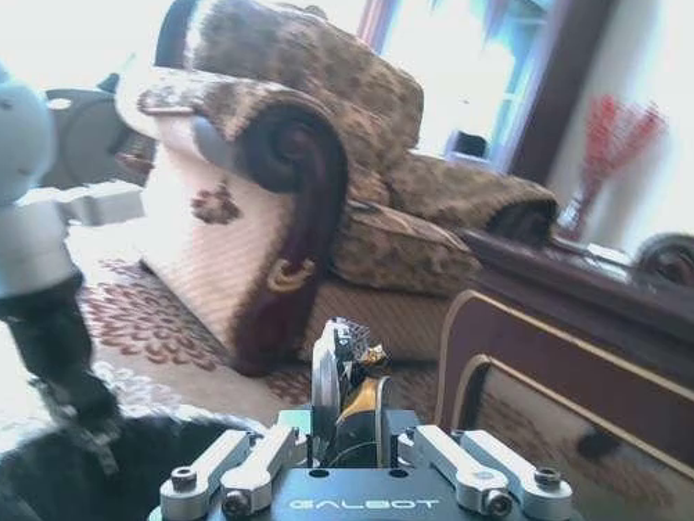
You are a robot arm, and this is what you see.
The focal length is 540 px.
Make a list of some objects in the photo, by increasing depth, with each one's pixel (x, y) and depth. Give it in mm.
- red decorative plant: [617, 133], 2760 mm
- vase: [572, 221], 2846 mm

